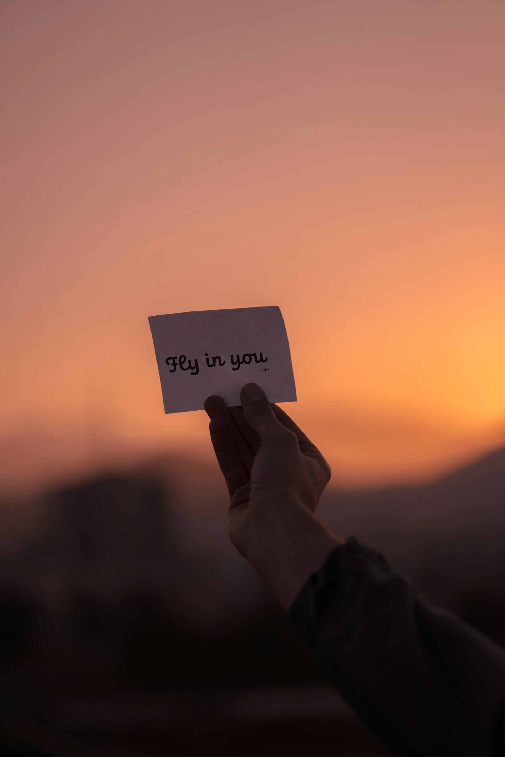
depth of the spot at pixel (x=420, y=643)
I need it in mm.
421
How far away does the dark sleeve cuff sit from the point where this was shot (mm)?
452
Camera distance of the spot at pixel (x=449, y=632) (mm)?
419
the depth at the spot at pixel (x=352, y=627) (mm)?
428
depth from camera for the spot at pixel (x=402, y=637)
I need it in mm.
418
